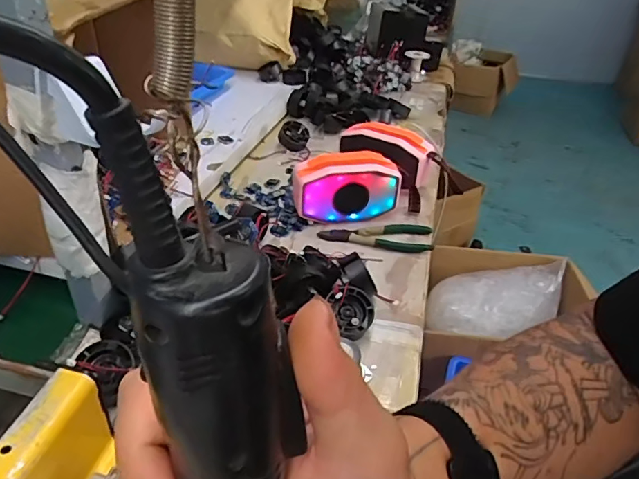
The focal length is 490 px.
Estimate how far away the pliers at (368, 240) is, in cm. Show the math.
Edges: (317, 233), (432, 233)
Real size across the view ~ 15.6 cm
Size in the image = 432 - 317 = 115 px
Depth = focal length * real size / size in the image = 490 * 15.6 / 115 = 66.5 cm
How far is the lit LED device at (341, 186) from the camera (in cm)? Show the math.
Edges: (292, 190), (401, 183)
Real size across the view ~ 15.4 cm
Size in the image = sqrt((401 - 292)**2 + (190 - 183)**2) = 109 px
Depth = focal length * real size / size in the image = 490 * 15.4 / 109 = 69.2 cm
